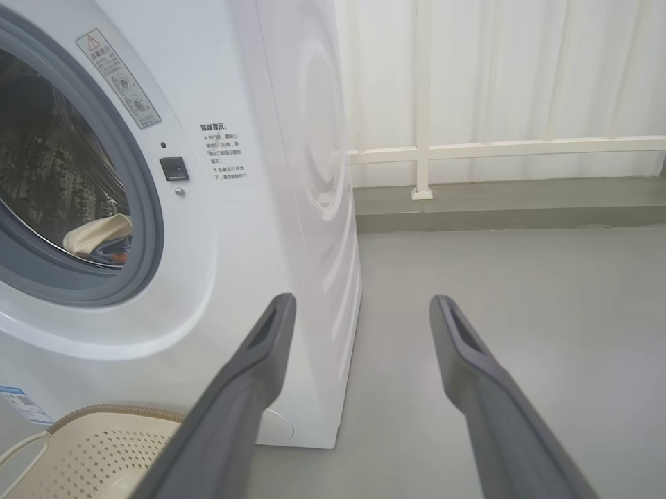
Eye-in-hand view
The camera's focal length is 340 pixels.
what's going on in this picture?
a gripper is reaching out over a grey floor next to an open white front-loading washing machine with some laundry inside, with a basket below it and a white railing at the back.
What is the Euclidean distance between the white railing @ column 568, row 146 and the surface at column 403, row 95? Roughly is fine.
Close to 58 cm.
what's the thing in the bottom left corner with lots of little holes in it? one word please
basket
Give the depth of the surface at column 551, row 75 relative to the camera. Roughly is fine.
Somewhere near 105 cm.
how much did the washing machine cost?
can't tell from the photo
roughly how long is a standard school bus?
around 11 to 12 metres
